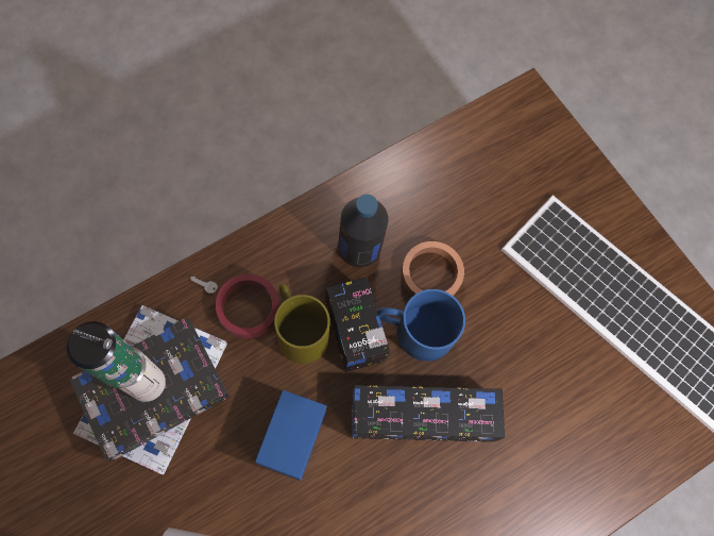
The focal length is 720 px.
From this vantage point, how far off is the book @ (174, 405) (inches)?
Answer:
Its depth is about 40.0 inches.
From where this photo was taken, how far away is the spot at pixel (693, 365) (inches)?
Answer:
43.7 inches.
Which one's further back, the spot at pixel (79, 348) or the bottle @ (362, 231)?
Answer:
The bottle @ (362, 231) is more distant.
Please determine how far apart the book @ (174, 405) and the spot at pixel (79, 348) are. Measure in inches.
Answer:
Just about 10.8 inches.
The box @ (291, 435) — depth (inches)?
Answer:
Approximately 39.1 inches.
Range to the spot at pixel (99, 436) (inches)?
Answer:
Somewhere near 39.2 inches.
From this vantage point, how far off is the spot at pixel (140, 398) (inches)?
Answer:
The depth is 38.6 inches.
